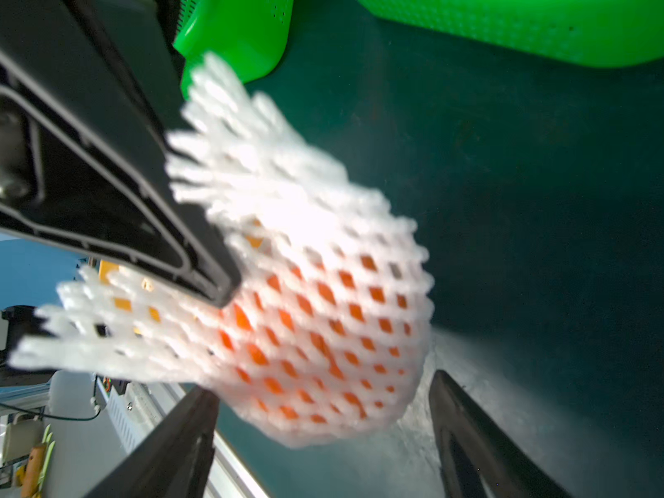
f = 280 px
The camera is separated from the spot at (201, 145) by 7 cm.
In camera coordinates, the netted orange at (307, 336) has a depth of 9 cm.
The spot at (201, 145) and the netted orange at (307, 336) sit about 6 cm from each other.
